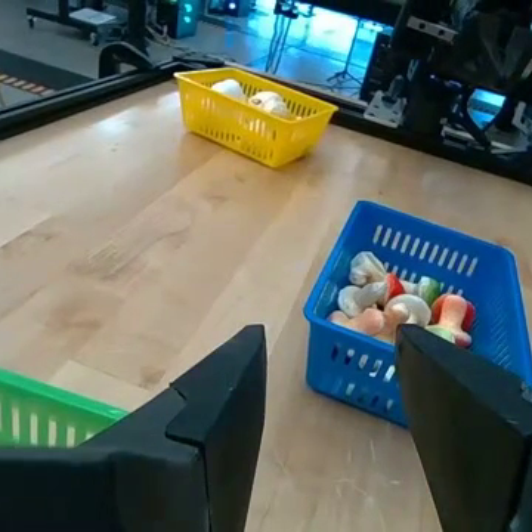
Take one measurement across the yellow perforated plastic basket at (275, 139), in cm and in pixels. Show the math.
Physical span ~ 15.8 cm
Opposite edges: (179, 87), (315, 141)
Span in the image = sqrt((315 - 179)**2 + (141 - 87)**2) = 146 px
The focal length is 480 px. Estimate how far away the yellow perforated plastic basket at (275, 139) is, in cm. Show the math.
Depth = focal length * physical span / span in the image = 480 * 15.8 / 146 = 51.9 cm
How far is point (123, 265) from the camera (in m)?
0.320
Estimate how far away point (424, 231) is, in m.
0.343
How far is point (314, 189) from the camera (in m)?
0.488
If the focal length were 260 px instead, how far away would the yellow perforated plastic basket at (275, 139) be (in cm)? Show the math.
Depth = focal length * physical span / span in the image = 260 * 15.8 / 146 = 28.1 cm
